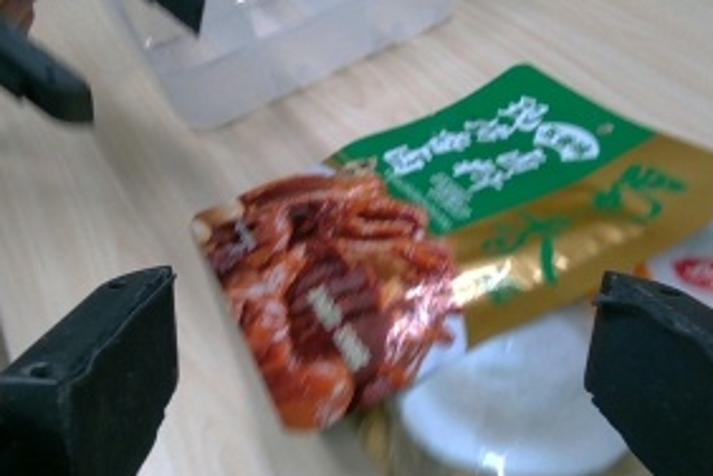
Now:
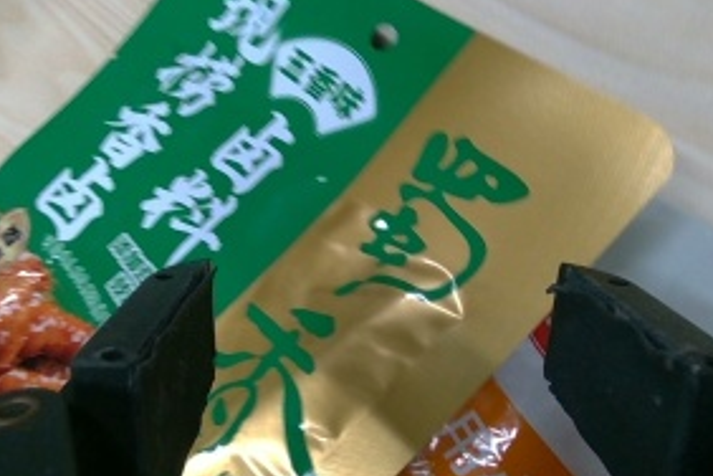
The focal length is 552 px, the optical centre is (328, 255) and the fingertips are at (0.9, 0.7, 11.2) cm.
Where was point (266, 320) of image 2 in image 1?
[530, 217]
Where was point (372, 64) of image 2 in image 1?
[598, 137]
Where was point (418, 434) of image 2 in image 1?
[620, 267]
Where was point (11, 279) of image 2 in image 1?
[359, 183]
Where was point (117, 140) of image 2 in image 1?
[437, 141]
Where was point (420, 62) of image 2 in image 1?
[626, 140]
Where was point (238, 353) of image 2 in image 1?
[513, 226]
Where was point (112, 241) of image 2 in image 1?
[431, 177]
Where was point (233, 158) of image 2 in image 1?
[510, 159]
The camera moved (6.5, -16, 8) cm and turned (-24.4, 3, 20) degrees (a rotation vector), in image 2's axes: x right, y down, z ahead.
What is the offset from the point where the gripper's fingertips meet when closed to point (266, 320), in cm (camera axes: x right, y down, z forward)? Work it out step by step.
Same point in image 1: (530, 217)
Lens distortion: small
Without the rotation = (530, 217) rotated by (24.4, -3, -20) degrees = (454, -111)
Parallax in y = -111 - 320 = -431 px
Pixels from centre = -111 - 255 = -366 px
Depth = (focal length * move down - pixels from centre * move ahead) / parallax = (552 * (-16) - (-366) * 8) / (-431) = (-8832 - (-2928)) / (-431) = -5904 / (-431) = 13.7 cm
Right of the camera = (x - centre x) * depth / focal length = (266 - 328) * 13.7 / 552 = -1.5 cm
Down from the camera = (y - centre y) * depth / focal length = (320 - 255) * 13.7 / 552 = 1.6 cm
Offset = (right, down, depth) - fingertips = (-1.5, 1.6, 13.7) - (0.9, 0.7, 11.2) = (-2.4, 0.9, 2.5) cm
Between the fingers? no
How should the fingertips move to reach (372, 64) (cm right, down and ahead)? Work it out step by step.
Same point in image 1: (598, 137)
Lens distortion: small
Without the rotation = (598, 137) rotated by (24.4, -3, -20) degrees = (511, -252)
Parallax in y = -252 - 64 = -316 px
Pixels from centre = -252 - 255 = -507 px
Depth = (focal length * move down - pixels from centre * move ahead) / parallax = (552 * (-16) - (-507) * 8) / (-316) = (-8832 - (-4056)) / (-316) = -4776 / (-316) = 15.1 cm
Right of the camera = (x - centre x) * depth / focal length = (372 - 328) * 15.1 / 552 = 1.2 cm
Down from the camera = (y - centre y) * depth / focal length = (64 - 255) * 15.1 / 552 = -5.2 cm
Offset = (right, down, depth) - fingertips = (1.2, -5.2, 15.1) - (0.9, 0.7, 11.2) = (0.3, -5.9, 3.9) cm
Between the fingers? no
